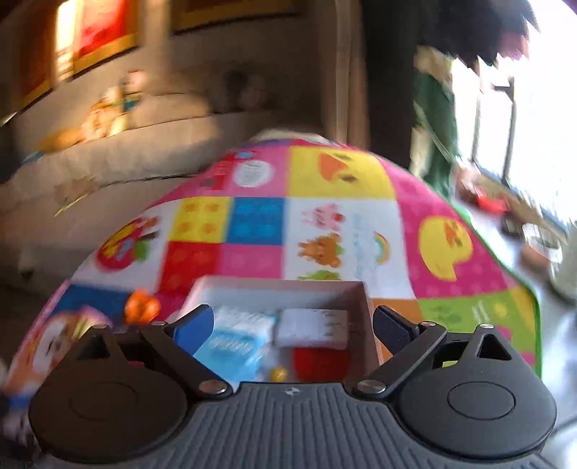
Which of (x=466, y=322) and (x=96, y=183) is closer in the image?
(x=466, y=322)

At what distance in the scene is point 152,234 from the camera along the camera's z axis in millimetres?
422

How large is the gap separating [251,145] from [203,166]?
62.1 cm

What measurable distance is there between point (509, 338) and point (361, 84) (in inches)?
30.88

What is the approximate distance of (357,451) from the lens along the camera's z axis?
0.123ft

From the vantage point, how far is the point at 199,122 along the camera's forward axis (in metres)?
1.08

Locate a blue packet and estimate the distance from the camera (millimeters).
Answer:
[237, 342], 248 millimeters

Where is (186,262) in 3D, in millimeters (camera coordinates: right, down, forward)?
(-166, 28, 399)

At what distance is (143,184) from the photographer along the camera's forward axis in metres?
1.11

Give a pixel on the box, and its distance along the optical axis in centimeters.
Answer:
[281, 285], 29.7 centimeters

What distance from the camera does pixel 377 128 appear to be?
0.89m

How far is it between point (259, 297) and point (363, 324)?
11.9 centimetres

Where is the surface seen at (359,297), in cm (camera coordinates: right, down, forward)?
(7.5, 5.9, 29.1)

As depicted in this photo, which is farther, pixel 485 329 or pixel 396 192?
pixel 396 192

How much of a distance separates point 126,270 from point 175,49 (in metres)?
1.32

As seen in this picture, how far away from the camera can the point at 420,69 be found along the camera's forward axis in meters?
1.02

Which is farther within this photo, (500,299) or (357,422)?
(500,299)

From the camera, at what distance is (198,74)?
107.6 cm

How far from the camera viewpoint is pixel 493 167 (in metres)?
2.10
